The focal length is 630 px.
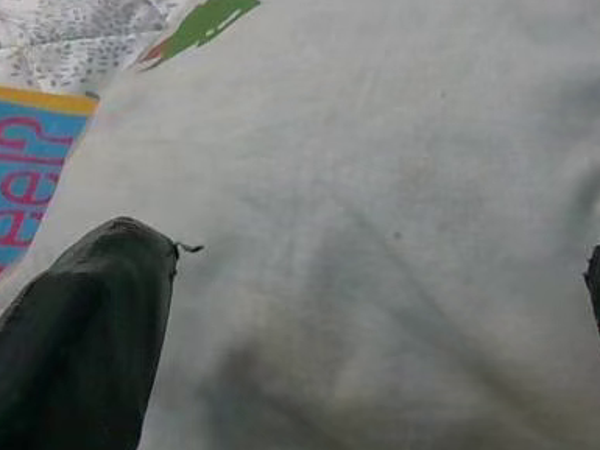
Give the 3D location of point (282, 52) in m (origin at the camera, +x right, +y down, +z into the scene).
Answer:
(-0.005, -0.052, 0.189)

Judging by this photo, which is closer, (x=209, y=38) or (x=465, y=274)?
(x=465, y=274)

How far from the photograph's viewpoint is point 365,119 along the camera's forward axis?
6.42 inches

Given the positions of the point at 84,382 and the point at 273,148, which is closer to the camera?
the point at 84,382

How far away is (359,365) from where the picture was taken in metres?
0.157

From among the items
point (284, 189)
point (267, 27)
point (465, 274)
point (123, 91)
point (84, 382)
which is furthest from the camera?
point (123, 91)

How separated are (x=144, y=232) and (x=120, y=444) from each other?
1.26 inches

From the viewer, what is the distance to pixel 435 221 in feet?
0.486

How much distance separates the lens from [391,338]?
0.499ft

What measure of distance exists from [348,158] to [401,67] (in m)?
0.030

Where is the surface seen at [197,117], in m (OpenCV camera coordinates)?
(-0.030, -0.032, 0.190)

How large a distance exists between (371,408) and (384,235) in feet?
0.146

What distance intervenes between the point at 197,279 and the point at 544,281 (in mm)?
89

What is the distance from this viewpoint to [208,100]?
0.192 m

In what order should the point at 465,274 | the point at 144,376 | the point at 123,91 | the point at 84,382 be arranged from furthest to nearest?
the point at 123,91 → the point at 465,274 → the point at 144,376 → the point at 84,382

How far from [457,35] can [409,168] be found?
0.139 feet

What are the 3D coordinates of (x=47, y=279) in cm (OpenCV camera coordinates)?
(-2.9, 0.6, 7.6)

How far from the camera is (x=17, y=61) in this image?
38.6 centimetres

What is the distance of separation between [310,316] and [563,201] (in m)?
0.066

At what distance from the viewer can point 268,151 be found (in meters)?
0.171

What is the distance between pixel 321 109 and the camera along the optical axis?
170 mm

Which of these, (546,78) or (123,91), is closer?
(546,78)

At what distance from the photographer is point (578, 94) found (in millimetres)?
147
